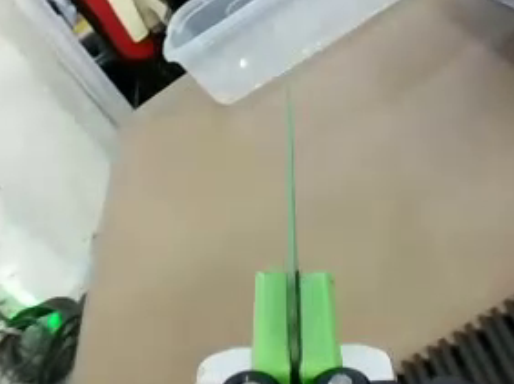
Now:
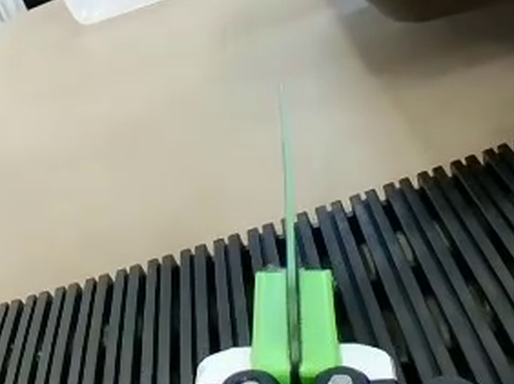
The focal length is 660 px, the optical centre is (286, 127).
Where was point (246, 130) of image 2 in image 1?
[461, 184]
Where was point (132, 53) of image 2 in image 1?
[296, 126]
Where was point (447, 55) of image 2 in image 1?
out of view
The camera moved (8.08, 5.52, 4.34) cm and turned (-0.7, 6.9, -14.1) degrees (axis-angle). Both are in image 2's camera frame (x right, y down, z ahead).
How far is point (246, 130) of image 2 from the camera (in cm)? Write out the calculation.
Same point in image 1: (461, 184)
Lens distortion: too large to triangulate
Depth by eye ≈ 41.9 cm
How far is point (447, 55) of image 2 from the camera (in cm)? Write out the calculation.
Same point in image 1: out of view, so can't triangulate
Depth by eye ≈ 42.7 cm
